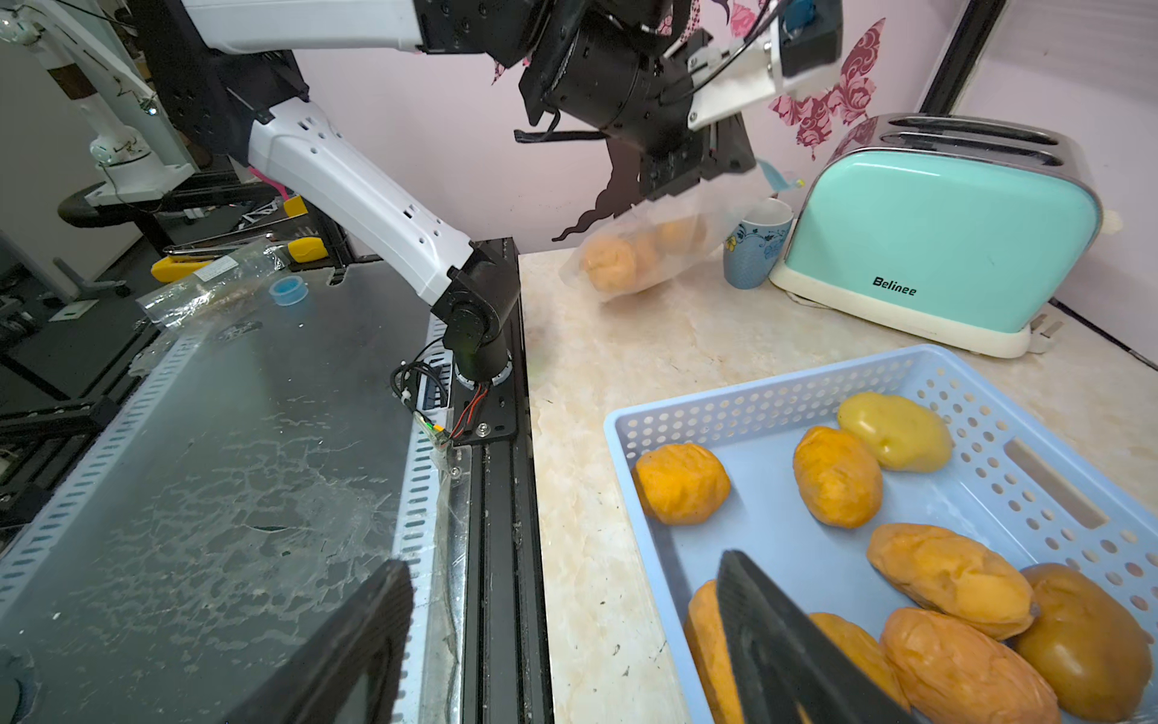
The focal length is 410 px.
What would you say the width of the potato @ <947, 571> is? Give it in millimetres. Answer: About 51 millimetres, judging by the image.
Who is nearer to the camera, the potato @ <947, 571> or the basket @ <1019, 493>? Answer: The closer one is the potato.
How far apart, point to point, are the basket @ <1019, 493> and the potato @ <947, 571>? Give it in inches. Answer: Looks like 5.0 inches.
